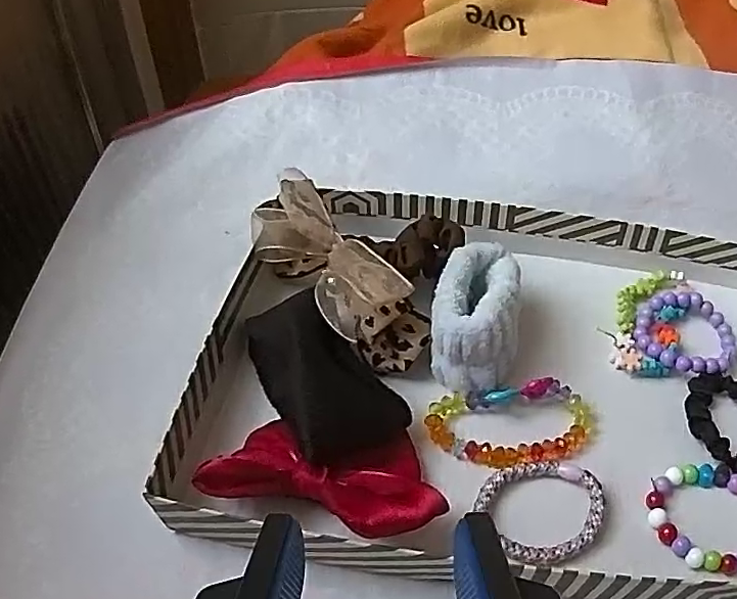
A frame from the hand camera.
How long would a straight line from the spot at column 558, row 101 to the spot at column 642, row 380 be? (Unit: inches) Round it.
~9 in
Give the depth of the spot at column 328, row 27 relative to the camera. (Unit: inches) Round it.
Estimated at 31 in.
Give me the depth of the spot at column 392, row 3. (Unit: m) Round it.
Around 0.57 m.
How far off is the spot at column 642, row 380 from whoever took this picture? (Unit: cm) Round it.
That's 32 cm.
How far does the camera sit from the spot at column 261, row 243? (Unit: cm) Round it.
About 36 cm.
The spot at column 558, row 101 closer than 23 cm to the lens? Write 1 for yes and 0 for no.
0
